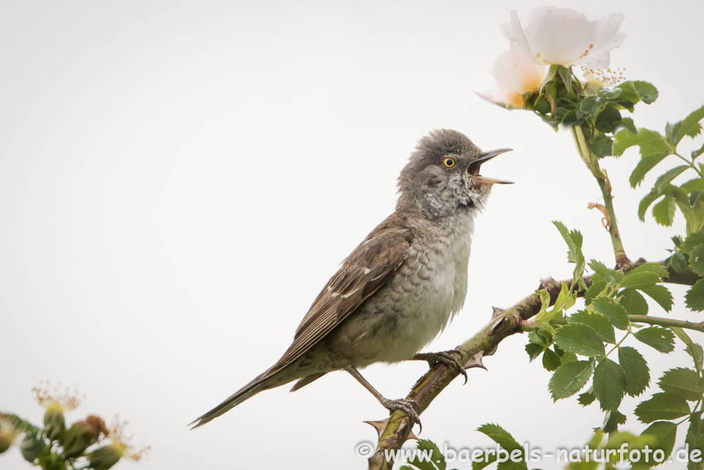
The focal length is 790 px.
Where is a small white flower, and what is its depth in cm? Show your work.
Location: (566, 37)
Edge pixels: (501, 30), (622, 41)
Apparent size = sqrt((622 - 501)^2 + (41 - 30)^2) = 121 px
True size ≈ 4.0 cm
Depth = focal length * true size / apparent size = 790 * 4.0 / 121 = 26.1 cm
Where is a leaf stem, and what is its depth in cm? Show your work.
Location: (604, 194)
Edge pixels: (576, 124), (628, 270)
Apparent size = sqrt((628 - 576)^2 + (270 - 124)^2) = 155 px
True size ≈ 5.2 cm
Depth = focal length * true size / apparent size = 790 * 5.2 / 155 = 26.5 cm
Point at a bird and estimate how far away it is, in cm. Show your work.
Location: (392, 278)
Edge pixels: (201, 424), (499, 148)
Apparent size = sqrt((499 - 201)^2 + (424 - 148)^2) = 406 px
True size ≈ 17.2 cm
Depth = focal length * true size / apparent size = 790 * 17.2 / 406 = 33.5 cm
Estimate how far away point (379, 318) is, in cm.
32.3
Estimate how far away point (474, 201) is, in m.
0.35
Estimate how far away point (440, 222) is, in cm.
34.9
